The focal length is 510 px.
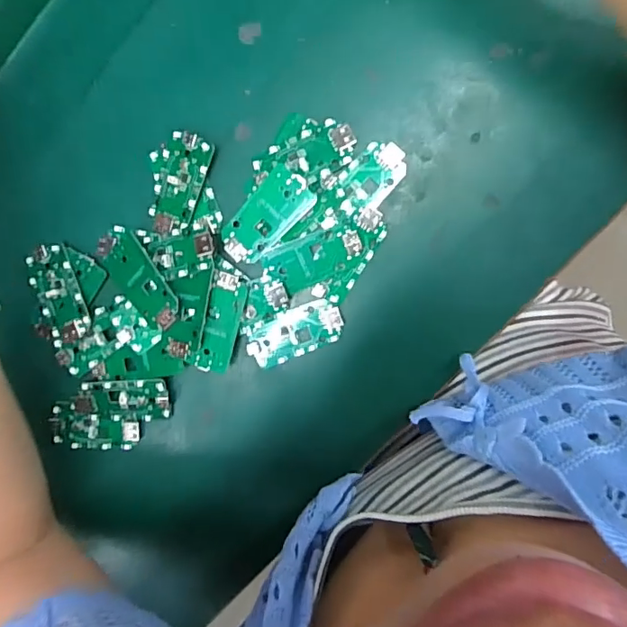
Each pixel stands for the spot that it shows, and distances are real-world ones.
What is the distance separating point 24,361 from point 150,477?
0.379 ft

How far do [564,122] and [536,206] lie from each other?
50mm

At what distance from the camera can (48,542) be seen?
301mm

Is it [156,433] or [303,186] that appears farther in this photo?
[156,433]

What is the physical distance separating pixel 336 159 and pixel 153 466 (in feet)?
0.79

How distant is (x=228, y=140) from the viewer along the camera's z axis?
0.32 m

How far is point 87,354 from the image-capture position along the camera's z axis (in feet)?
1.10

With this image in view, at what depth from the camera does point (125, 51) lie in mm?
316

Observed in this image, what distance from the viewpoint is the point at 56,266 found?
0.33 metres

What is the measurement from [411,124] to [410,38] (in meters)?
0.05

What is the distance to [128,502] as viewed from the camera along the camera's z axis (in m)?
0.36

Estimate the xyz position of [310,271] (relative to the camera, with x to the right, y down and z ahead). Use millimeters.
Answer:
(-2, -27, 321)

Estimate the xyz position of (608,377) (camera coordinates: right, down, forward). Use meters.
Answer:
(0.153, 0.033, 0.263)

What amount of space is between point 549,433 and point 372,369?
0.12 metres

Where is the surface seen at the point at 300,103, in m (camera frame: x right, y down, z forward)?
(-0.008, -0.129, 0.310)

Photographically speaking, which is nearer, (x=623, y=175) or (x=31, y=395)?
(x=623, y=175)

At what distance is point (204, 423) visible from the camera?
344 millimetres

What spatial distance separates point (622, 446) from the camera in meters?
0.21

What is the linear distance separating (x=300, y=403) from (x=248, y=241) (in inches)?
4.40

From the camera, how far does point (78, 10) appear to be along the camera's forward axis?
0.31 m
